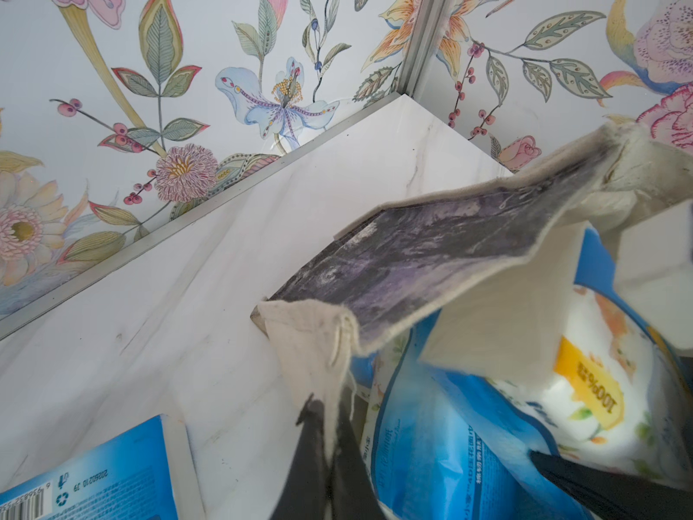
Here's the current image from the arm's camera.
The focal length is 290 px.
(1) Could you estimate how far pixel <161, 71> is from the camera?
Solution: 29.2 cm.
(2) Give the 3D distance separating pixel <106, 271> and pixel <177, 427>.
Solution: 21.6 cm.
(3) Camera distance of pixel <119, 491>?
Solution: 20.9 cm.
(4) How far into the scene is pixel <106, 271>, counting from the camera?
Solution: 35.1 cm.
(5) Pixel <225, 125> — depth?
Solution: 38.9 cm.
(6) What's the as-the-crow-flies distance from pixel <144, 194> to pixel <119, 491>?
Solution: 30.0 cm.
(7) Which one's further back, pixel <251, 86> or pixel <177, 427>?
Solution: Pixel <251, 86>.
